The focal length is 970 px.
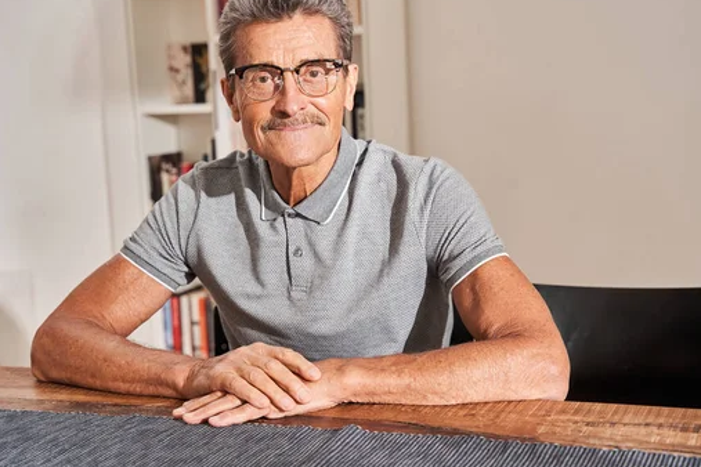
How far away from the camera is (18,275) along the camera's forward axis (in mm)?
3445

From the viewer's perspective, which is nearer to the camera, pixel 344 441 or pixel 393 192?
pixel 344 441

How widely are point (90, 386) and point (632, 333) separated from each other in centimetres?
90

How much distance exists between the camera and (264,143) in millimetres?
1690

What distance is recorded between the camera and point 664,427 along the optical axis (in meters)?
1.15

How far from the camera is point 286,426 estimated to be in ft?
4.07

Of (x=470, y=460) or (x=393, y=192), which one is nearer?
(x=470, y=460)

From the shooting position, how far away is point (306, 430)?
1208 millimetres

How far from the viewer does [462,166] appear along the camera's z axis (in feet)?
10.4

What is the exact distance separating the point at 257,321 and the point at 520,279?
0.48 m

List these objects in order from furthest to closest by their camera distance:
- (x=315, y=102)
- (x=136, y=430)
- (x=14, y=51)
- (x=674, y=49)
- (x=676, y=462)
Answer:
(x=14, y=51) > (x=674, y=49) > (x=315, y=102) > (x=136, y=430) > (x=676, y=462)

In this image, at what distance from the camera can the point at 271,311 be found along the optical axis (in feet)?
5.58

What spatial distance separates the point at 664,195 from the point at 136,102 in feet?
6.14

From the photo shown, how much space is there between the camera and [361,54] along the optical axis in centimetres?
322

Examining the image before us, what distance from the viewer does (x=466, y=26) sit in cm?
308

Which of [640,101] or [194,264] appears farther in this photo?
[640,101]

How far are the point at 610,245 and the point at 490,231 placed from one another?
4.79 feet

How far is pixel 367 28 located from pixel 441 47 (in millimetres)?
277

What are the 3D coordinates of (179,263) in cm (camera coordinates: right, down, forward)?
(-32, 6, 182)

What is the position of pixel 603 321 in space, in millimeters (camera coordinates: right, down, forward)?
(439, 152, 1678)

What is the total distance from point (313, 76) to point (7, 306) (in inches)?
86.7

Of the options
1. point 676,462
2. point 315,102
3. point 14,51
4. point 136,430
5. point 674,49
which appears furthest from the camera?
point 14,51

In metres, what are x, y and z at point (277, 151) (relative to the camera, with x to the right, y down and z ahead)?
(-0.13, -0.14, 1.68)
